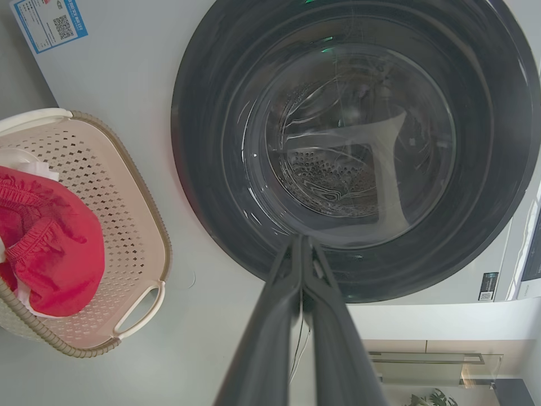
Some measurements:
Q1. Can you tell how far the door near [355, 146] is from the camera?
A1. Depth: 39.1 centimeters.

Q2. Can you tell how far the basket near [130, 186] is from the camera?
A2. Depth: 42.5 centimeters.

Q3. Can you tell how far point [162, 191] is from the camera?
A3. Depth: 43.9 centimeters.

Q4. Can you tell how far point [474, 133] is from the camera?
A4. Depth: 28.6 centimeters.

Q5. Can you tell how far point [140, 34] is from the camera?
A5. Depth: 35.0 centimeters.

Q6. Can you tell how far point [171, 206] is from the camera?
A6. Depth: 44.8 centimeters.

